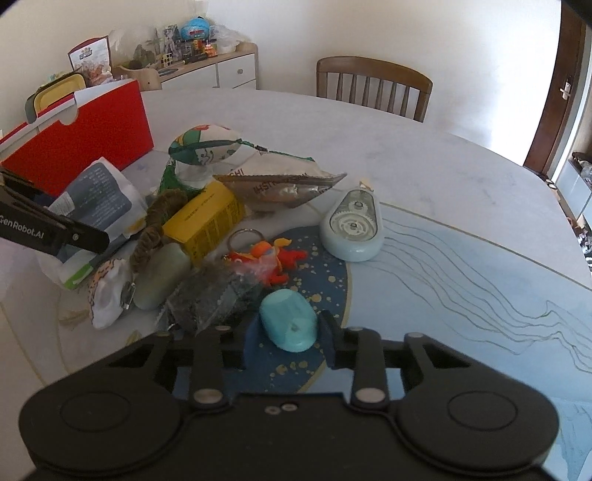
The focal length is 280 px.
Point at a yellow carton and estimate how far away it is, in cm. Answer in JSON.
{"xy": [208, 218], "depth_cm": 19.3}
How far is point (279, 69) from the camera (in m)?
1.051
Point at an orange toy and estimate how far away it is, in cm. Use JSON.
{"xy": [262, 252], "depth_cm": 19.3}
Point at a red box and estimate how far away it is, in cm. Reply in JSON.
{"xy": [95, 135], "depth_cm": 25.1}
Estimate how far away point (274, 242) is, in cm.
20.3
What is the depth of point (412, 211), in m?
0.248
